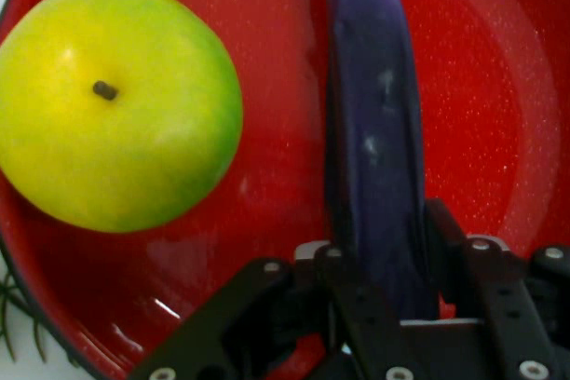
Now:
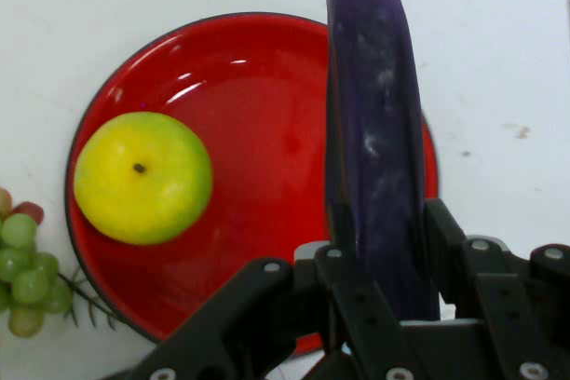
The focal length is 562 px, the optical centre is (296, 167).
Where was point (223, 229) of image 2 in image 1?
[254, 198]
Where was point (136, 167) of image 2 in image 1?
[98, 88]
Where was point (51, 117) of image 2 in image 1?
out of view
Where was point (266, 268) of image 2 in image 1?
on the gripper
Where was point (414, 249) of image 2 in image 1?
moved
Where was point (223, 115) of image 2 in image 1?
[253, 7]
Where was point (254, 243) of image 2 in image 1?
[307, 222]
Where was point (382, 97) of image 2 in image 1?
moved
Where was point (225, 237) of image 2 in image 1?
[259, 212]
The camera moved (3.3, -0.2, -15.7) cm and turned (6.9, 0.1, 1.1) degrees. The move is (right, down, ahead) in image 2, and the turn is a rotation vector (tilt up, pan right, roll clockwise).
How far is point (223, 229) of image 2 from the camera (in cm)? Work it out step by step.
In image 1: (254, 198)
Lens distortion: small
Without the rotation = (254, 198) rotated by (-6.9, -0.1, -1.1) degrees = (254, 268)
Parallax in y = 268 − 229 = 39 px
Pixels from centre = 268 − 167 = 101 px
Depth = (focal length × move down − pixels from centre × move ahead) ÷ parallax = (562 × (-0.2) − 101 × (-15.7)) ÷ 39 = (-112.4 − (-1585.7)) ÷ 39 = 1473.3 ÷ 39 = 37.8 cm
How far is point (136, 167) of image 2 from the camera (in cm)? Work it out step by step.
In image 1: (98, 88)
Lens distortion: small
Without the rotation = (98, 88) rotated by (-6.9, -0.1, -1.1) degrees = (98, 160)
Parallax in x = 98 − 136 = -38 px
Pixels from centre = 98 − 296 = -198 px
Depth = (focal length × move right − pixels from centre × move ahead) ÷ parallax = (562 × 3.3 − (-198) × (-15.7)) ÷ (-38) = (1854.6 − 3108.6) ÷ (-38) = -1254 ÷ (-38) = 33.0 cm
